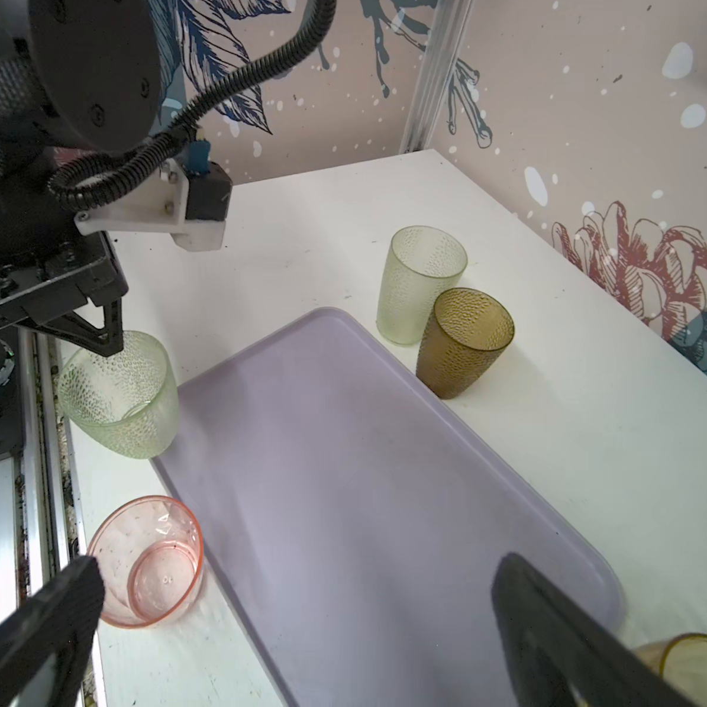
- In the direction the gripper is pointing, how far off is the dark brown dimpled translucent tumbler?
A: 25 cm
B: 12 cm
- A
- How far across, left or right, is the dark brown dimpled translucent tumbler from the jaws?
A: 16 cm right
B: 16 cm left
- A
